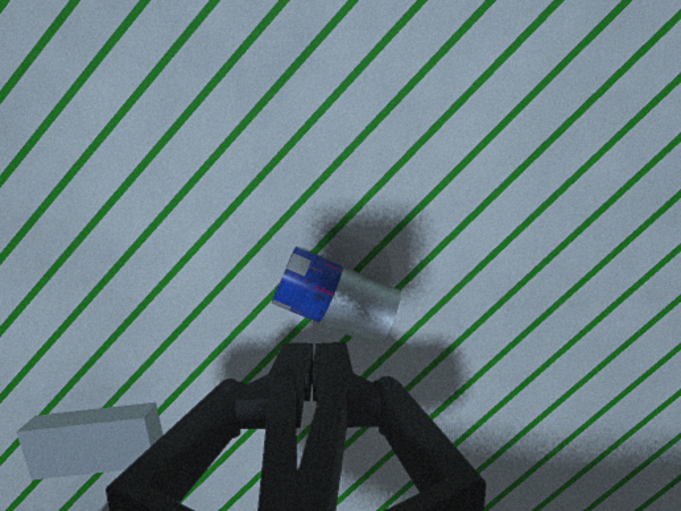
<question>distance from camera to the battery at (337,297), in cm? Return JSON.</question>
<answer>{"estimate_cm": 22.6}</answer>
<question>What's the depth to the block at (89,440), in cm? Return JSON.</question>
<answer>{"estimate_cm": 25.9}</answer>
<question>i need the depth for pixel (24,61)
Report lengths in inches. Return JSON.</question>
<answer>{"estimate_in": 9.1}</answer>
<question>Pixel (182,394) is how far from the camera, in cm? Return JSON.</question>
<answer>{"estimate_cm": 27.3}</answer>
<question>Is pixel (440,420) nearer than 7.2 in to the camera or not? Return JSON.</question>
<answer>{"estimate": false}</answer>
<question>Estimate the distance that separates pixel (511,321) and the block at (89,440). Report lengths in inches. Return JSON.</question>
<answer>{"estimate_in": 10.0}</answer>
